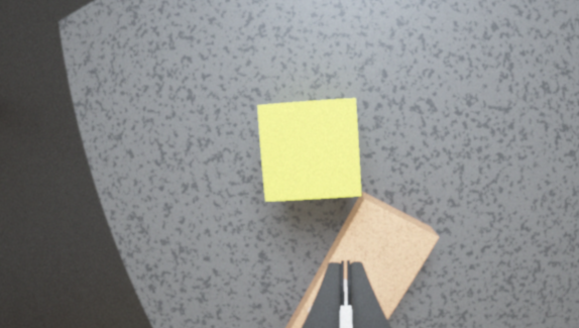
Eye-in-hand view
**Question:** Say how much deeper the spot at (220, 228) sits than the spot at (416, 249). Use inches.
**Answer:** 1.8 inches

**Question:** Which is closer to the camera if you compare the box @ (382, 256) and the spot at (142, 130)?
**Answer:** the box @ (382, 256)

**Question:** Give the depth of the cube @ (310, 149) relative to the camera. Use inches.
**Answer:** 8.6 inches

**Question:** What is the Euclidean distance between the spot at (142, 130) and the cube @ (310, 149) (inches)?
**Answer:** 5.9 inches

